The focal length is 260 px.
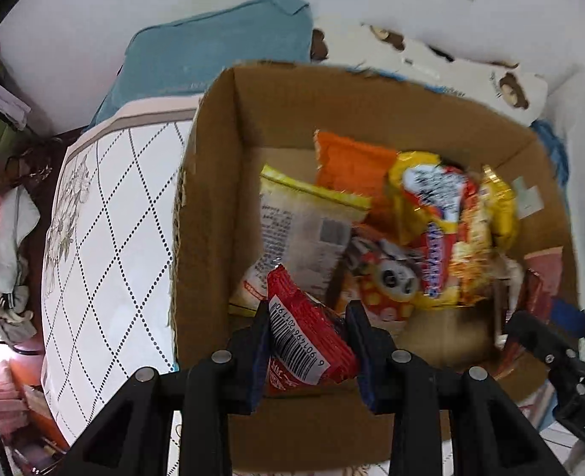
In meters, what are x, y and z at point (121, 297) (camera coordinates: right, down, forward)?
(-0.154, 0.052, 0.192)

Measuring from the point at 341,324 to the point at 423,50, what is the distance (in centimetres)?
98.1

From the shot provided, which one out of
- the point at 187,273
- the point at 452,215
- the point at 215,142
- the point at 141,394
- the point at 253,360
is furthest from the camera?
the point at 452,215

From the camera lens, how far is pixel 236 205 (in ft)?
0.704

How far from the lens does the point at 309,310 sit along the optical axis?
106 millimetres

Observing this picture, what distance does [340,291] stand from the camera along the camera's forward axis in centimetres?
17.1

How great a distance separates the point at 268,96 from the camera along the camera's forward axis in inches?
6.70

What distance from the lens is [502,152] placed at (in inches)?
8.27

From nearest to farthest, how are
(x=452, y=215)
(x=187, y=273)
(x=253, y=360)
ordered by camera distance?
(x=253, y=360), (x=187, y=273), (x=452, y=215)

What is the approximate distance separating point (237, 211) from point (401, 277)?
0.466 ft

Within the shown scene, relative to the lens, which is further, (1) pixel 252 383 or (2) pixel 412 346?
(2) pixel 412 346

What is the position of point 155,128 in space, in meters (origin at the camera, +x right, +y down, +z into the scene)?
(-0.145, -0.114, 0.229)

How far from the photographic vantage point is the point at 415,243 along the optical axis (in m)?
0.202

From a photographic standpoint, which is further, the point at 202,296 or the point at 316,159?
the point at 316,159

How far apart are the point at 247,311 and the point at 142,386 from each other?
11.8cm

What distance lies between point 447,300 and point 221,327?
176 millimetres

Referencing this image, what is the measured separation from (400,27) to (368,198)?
0.890 metres

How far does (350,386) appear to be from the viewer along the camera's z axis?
0.598ft

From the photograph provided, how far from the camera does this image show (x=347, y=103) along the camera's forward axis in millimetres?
176

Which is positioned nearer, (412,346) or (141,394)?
(141,394)

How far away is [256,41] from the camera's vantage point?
62.4 centimetres

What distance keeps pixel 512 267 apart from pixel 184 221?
0.265m

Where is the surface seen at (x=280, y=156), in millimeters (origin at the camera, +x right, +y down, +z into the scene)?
(-11, -76, 234)
